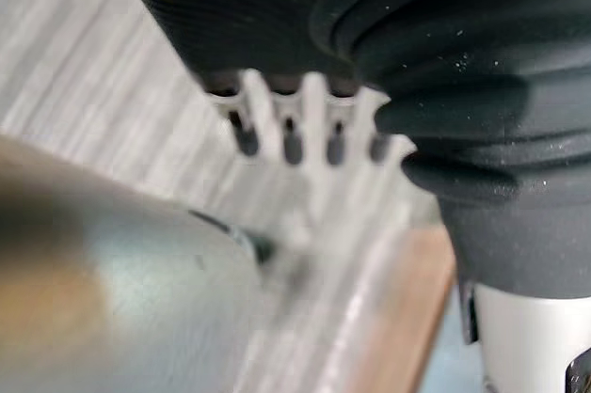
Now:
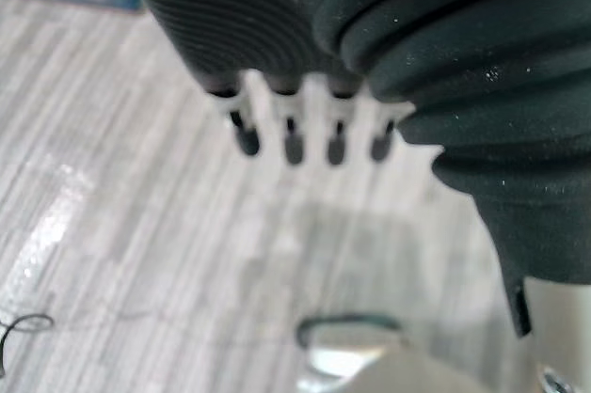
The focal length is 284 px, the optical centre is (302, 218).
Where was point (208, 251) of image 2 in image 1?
[89, 143]
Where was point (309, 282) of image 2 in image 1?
[192, 190]
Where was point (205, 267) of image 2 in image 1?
[84, 159]
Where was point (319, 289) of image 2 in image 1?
[201, 197]
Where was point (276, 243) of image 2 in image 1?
[164, 148]
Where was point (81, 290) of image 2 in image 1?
out of view
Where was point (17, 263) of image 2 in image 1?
out of view
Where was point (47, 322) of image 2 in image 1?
out of view
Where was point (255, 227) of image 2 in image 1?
[144, 128]
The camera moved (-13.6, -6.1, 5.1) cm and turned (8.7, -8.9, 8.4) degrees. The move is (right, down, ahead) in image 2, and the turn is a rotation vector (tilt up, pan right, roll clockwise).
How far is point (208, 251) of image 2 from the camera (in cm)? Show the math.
Same point in image 1: (89, 143)
Lens distortion: small
Without the rotation = (89, 143) rotated by (-8.7, 8.9, -8.4) degrees = (150, 218)
Parallax in x = 150 - 208 = -58 px
Pixels from centre = 150 - 302 = -152 px
Depth = (focal length * move right - pixels from centre * move ahead) / parallax = (284 * (-13.6) - (-152) * 5.1) / (-58) = (-3862.4 - (-775.2)) / (-58) = -3087.2 / (-58) = 53.2 cm
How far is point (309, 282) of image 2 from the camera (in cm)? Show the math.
Same point in image 1: (192, 190)
Lens distortion: small
Without the rotation = (192, 190) rotated by (-8.7, 8.9, -8.4) degrees = (240, 246)
Parallax in x = 240 - 309 = -69 px
Pixels from centre = 240 - 302 = -62 px
Depth = (focal length * move right - pixels from centre * move ahead) / parallax = (284 * (-13.6) - (-62) * 5.1) / (-69) = (-3862.4 - (-316.2)) / (-69) = -3546.2 / (-69) = 51.4 cm
